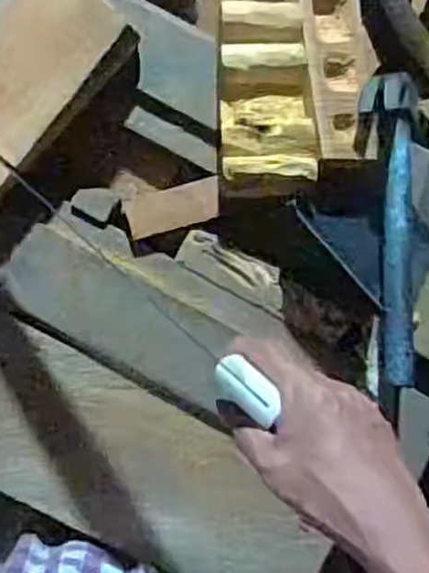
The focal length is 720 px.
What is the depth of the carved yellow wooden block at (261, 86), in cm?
55.1
